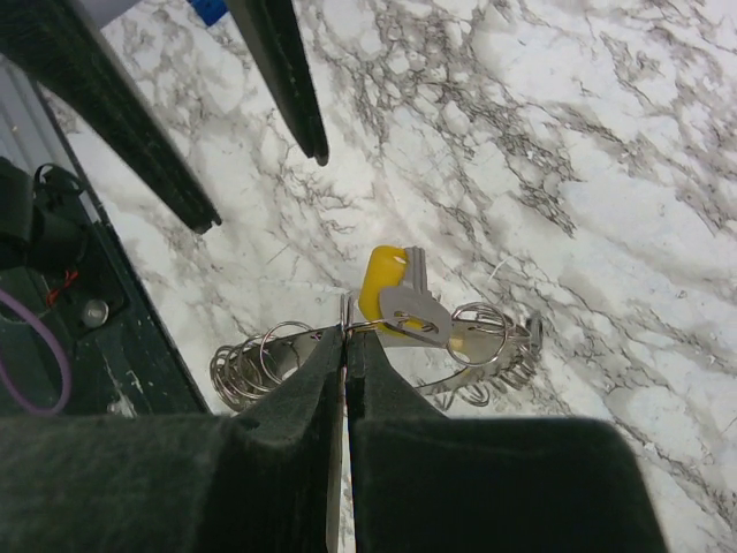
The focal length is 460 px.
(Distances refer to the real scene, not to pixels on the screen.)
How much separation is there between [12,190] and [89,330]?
0.16 m

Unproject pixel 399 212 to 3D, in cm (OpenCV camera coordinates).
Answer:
(2.8, -6.5, 44.9)

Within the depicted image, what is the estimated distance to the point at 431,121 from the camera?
46.5cm

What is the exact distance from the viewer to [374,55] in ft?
1.62

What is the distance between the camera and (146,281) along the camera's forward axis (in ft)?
1.56

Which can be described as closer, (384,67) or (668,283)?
(668,283)

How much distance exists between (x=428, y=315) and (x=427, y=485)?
11.1 centimetres

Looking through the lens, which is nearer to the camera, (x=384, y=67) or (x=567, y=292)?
(x=567, y=292)

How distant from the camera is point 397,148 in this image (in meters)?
0.47

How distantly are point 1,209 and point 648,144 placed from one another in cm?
57.9

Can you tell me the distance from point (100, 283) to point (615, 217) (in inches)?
20.54

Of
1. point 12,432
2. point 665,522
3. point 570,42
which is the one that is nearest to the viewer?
point 12,432

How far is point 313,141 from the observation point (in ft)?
0.36

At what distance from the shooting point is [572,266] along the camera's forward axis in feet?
1.35

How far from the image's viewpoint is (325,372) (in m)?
0.10

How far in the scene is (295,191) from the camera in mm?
472

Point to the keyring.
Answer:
(248, 369)

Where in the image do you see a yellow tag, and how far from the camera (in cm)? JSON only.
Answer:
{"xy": [378, 277], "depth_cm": 14.7}

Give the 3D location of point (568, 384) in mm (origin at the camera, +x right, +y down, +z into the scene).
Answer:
(171, 91, 391)
